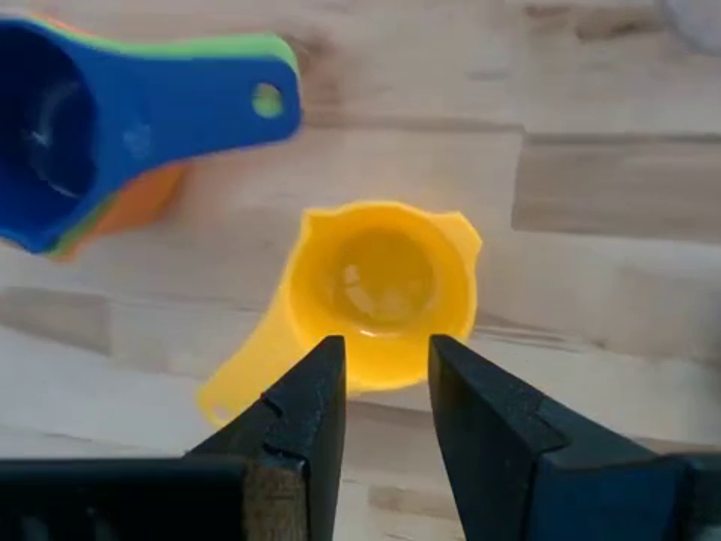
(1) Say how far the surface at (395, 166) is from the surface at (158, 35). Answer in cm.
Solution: about 12.2 centimetres
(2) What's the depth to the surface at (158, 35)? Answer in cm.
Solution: about 21.3 centimetres
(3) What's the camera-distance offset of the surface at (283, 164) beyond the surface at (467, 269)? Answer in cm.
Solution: about 4.2 centimetres
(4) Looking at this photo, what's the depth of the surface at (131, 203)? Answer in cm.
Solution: about 19.2 centimetres
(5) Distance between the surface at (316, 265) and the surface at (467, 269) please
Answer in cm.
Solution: about 6.0 centimetres
